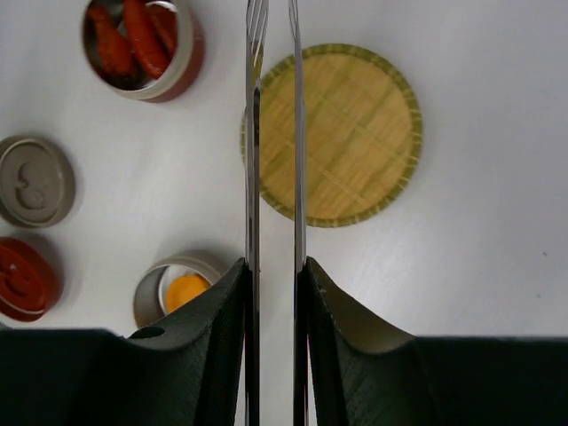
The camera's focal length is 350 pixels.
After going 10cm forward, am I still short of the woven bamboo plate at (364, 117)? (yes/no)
Yes
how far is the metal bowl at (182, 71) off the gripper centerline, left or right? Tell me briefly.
Should be 9.5cm to the left.
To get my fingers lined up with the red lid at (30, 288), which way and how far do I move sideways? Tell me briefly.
Around 31.8cm to the left.
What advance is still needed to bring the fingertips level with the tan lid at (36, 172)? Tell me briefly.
23.7cm forward.
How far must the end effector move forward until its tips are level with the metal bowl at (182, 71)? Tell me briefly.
About 24.7cm along the axis.
